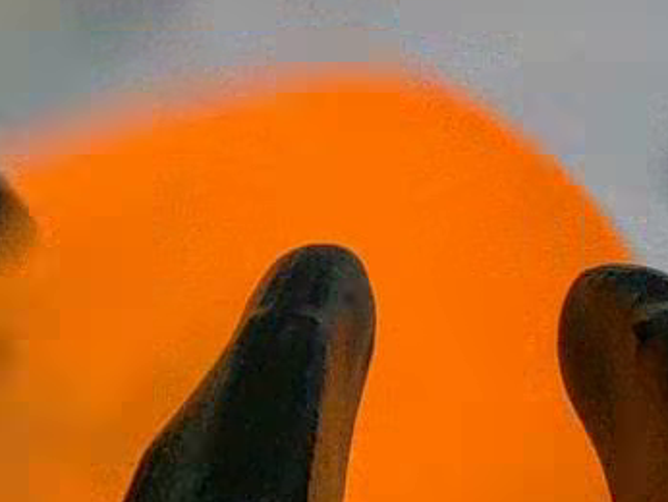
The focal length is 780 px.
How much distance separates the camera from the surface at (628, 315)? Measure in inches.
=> Approximately 3.1 in
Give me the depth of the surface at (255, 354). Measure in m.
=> Approximately 0.072 m
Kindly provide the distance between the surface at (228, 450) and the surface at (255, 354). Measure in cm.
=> Approximately 1.1 cm
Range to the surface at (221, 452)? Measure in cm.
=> Approximately 6.4 cm
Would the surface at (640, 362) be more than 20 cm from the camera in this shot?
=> No
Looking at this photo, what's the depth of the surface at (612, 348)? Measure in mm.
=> Approximately 83 mm
